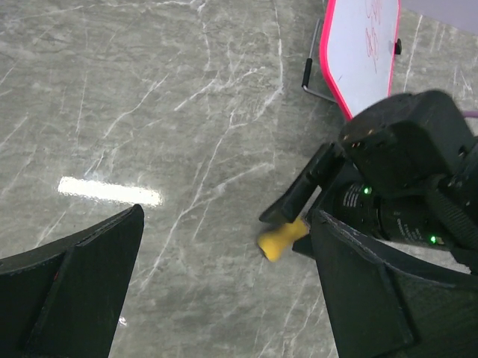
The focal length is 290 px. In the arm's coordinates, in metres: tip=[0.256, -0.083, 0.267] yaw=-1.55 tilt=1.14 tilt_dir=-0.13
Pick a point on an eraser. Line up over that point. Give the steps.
Eraser: pixel (281, 239)
Going straight down, the gripper lands at: (175, 236)
Gap right in the image ≈ 0.142 m
Gap up in the image ≈ -0.002 m
Image right, in the arm's axes = (cos(yaw), sin(yaw)) = (cos(-1.55), sin(-1.55)) = (0.021, -1.000)
Image up, in the arm's axes = (-sin(yaw), cos(yaw)) = (1.000, 0.021)
Move = gap right × image right + gap up × image up = 0.142 × (0.021, -1.000) + (-0.002) × (1.000, 0.021) = (0.001, -0.142) m
New position = tip + move = (0.256, -0.083) + (0.001, -0.142) = (0.257, -0.225) m
Distance to move = √(0.001² + (-0.142)²) = 0.142 m
Lined up to begin with (within 0.02 m)? 0.142 ≥ 0.02, so no
